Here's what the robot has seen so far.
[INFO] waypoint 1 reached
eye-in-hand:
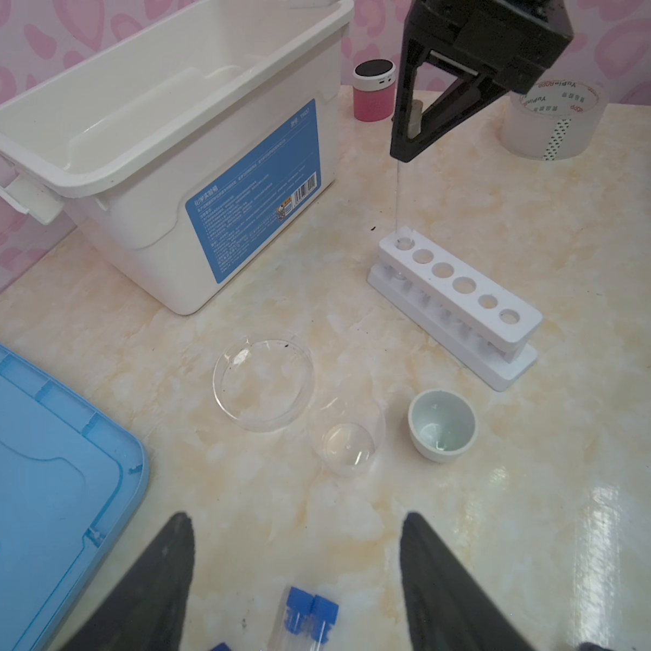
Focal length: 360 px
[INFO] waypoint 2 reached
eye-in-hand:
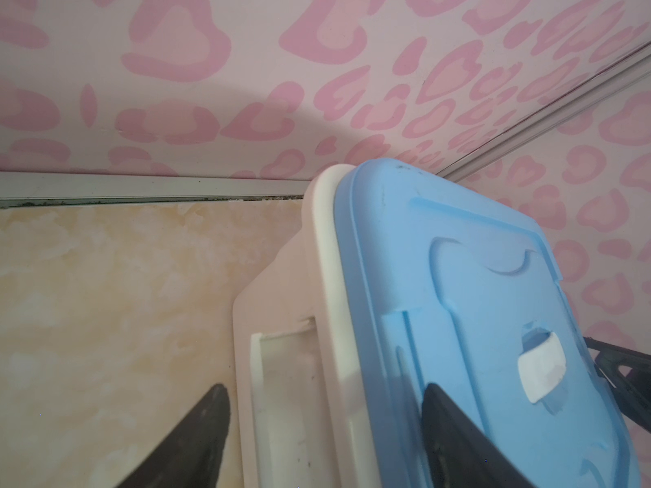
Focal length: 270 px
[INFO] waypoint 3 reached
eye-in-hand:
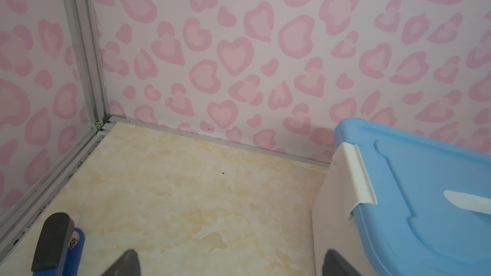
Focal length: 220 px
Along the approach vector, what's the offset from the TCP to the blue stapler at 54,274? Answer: About 9.7 cm
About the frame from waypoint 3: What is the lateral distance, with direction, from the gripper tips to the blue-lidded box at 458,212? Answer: Right 25.2 cm
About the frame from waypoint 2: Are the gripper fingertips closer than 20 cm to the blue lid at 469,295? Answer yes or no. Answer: Yes
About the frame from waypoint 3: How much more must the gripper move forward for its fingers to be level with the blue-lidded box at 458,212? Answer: About 11.7 cm
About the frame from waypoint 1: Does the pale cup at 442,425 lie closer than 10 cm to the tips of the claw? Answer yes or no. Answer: No
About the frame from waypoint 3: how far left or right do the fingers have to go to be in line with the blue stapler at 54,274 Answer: Left 19.0 cm
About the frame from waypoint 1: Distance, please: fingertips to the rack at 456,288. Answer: About 25.8 cm
